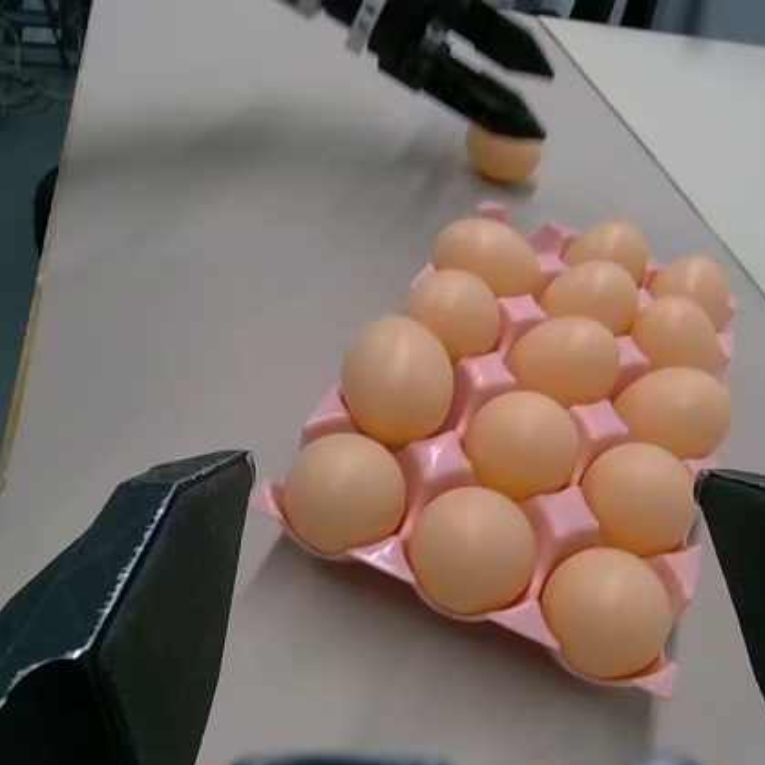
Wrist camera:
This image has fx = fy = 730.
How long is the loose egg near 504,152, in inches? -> Maybe 1.7in.
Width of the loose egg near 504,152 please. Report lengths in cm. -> Around 2.5cm, I'd say.
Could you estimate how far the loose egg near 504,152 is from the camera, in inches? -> 16.9in.
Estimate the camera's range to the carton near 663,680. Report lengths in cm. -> About 21.4cm from the camera.
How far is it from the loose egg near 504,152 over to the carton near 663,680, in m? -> approx 0.323m
